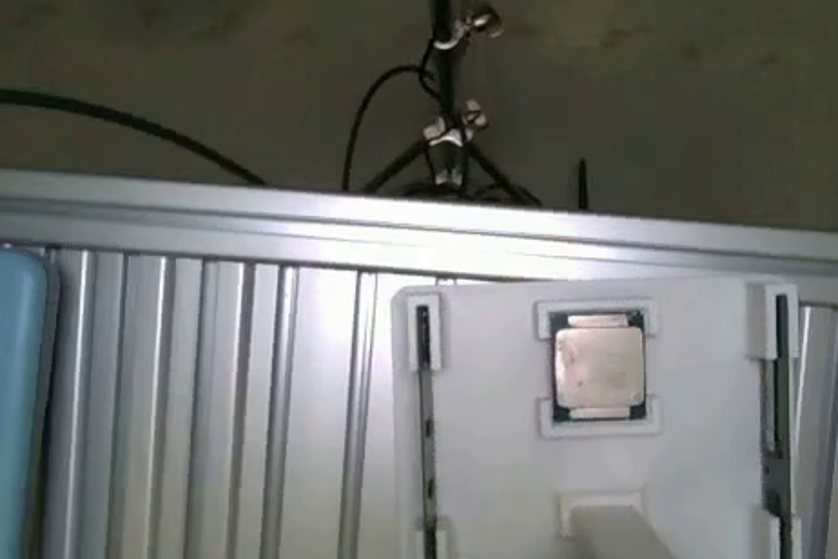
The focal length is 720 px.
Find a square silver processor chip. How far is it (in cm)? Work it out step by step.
Pixel: (599, 349)
Endpoints: (597, 315), (600, 419)
Size in pixels = √((600 − 597)² + (419 − 315)²) = 104 px
Actual size ≈ 4.9 cm
Distance = focal length × actual size / size in pixels = 720 × 4.9 / 104 = 33.9 cm
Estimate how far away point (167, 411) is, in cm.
36.0
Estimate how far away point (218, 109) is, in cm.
120.7
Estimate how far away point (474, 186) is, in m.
1.112
